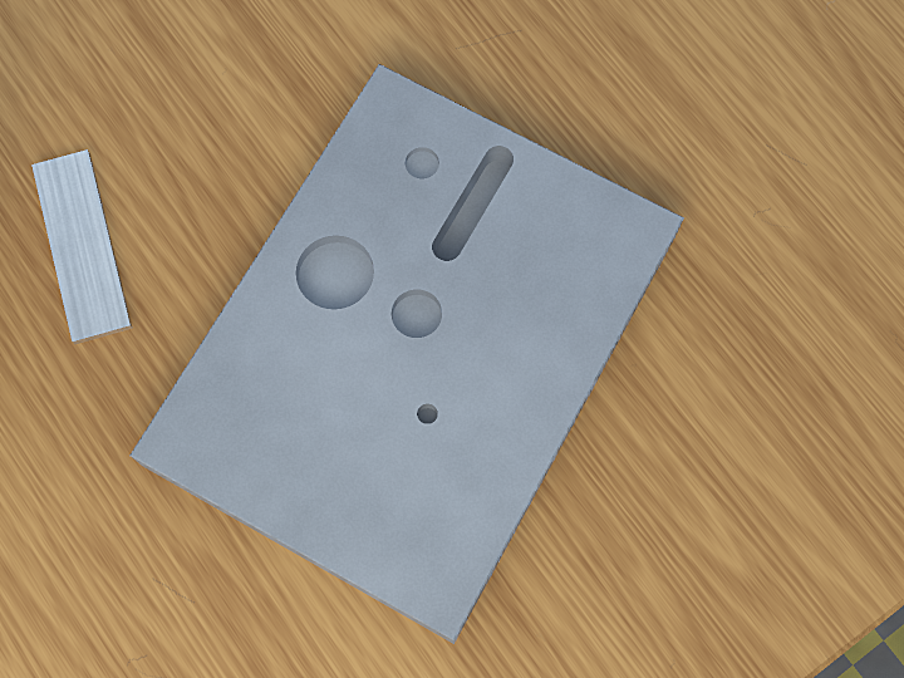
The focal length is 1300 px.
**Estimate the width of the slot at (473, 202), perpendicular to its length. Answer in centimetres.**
1 cm

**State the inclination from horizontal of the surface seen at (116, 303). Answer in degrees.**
1°

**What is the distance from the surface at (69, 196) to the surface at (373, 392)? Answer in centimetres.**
13 cm

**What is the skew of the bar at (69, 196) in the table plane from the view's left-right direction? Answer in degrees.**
73°

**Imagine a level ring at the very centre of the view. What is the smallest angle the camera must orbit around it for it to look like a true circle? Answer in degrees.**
16°

